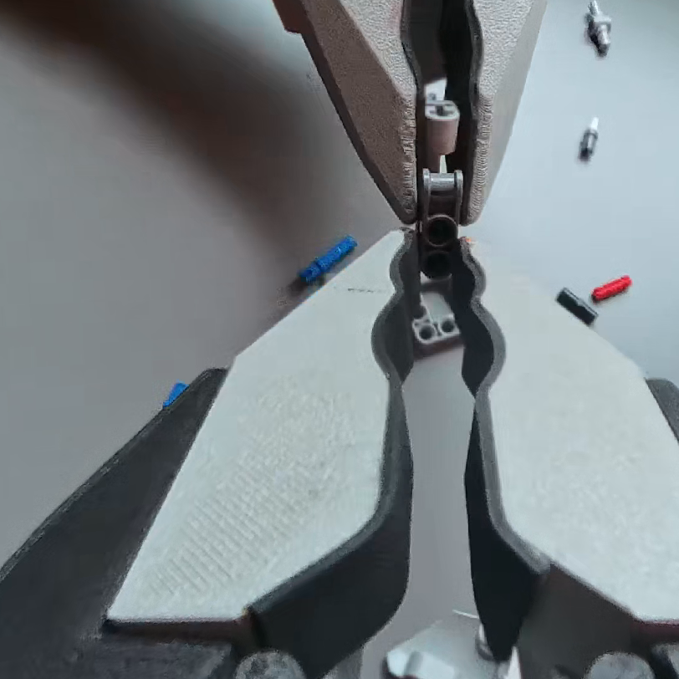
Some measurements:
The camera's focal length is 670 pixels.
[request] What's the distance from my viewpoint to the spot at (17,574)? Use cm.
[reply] About 7.5 centimetres
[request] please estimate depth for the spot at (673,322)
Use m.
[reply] About 0.232 metres
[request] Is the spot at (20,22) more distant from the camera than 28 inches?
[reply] Nope
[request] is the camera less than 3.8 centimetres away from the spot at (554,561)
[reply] Nope
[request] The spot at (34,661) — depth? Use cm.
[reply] About 6.7 centimetres
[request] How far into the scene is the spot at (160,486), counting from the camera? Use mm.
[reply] About 83 millimetres
